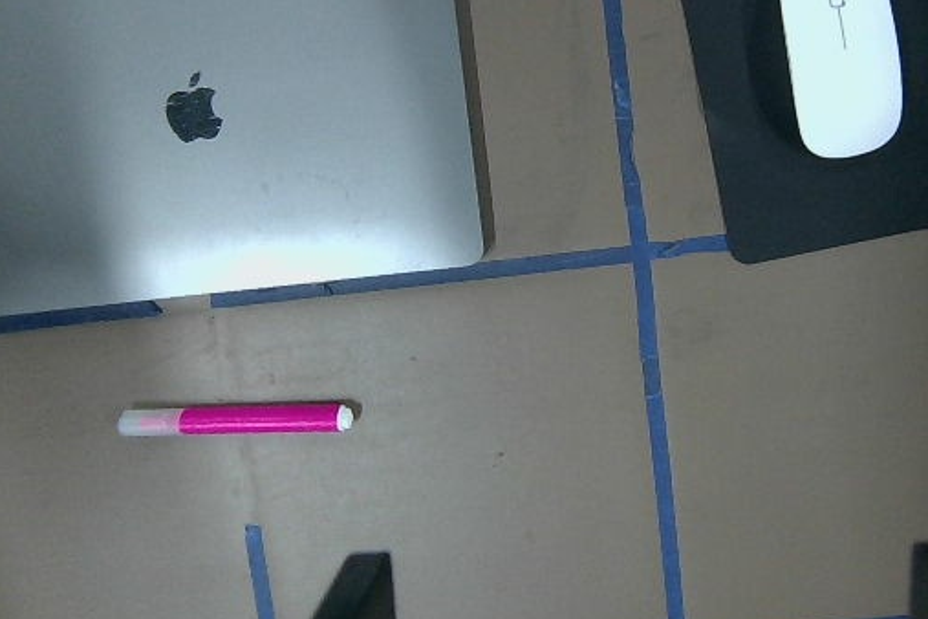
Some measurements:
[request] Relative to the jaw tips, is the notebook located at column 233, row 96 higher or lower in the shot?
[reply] Higher.
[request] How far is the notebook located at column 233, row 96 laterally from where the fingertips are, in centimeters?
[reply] 21.1 centimeters left.
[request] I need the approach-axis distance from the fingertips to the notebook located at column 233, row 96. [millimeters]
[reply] 334 millimeters.
